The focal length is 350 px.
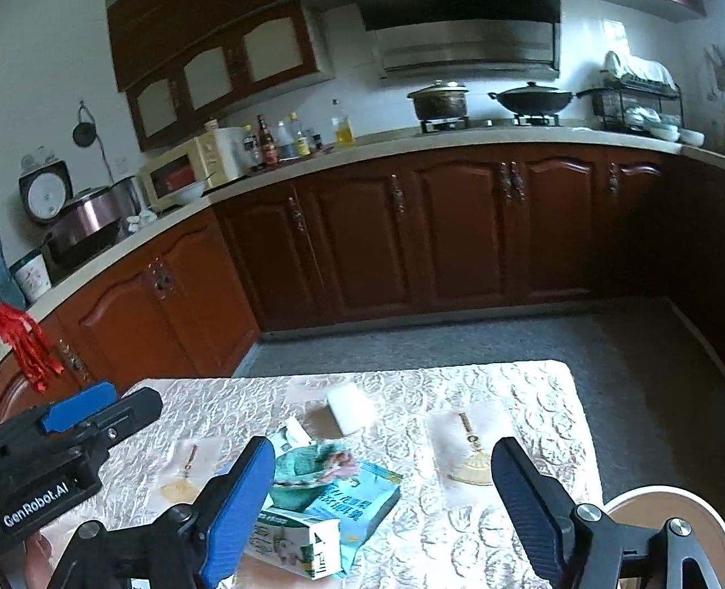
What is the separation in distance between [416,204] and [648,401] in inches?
43.06

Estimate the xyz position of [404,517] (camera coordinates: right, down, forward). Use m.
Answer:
(0.039, 0.211, 0.281)

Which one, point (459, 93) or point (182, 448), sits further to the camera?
point (459, 93)

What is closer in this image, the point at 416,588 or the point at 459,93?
the point at 416,588

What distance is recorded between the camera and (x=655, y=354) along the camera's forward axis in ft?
3.278

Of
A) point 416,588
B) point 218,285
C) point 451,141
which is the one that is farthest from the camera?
point 218,285

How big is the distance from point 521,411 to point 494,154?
3.389 ft

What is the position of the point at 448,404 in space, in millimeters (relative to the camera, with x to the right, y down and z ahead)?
(106, 133, 402)

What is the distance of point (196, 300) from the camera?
1.232 meters

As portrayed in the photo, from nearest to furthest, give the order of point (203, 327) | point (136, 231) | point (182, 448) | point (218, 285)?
point (182, 448)
point (136, 231)
point (203, 327)
point (218, 285)

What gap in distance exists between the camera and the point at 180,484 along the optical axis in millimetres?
369

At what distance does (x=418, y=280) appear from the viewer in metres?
1.396

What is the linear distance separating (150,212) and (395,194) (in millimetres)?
964

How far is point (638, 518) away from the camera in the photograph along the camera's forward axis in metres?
0.276

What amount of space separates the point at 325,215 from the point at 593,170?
105.9 centimetres

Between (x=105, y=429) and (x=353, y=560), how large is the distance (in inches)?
9.13

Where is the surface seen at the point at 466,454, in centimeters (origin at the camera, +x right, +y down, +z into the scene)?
(11.1, 16.7, 32.8)

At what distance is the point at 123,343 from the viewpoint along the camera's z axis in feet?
2.829

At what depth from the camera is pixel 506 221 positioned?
48.04 inches

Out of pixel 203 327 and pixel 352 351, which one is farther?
pixel 352 351

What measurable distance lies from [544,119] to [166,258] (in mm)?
1595

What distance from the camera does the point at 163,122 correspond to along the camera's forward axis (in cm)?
147.8

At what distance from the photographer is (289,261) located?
4.748 feet
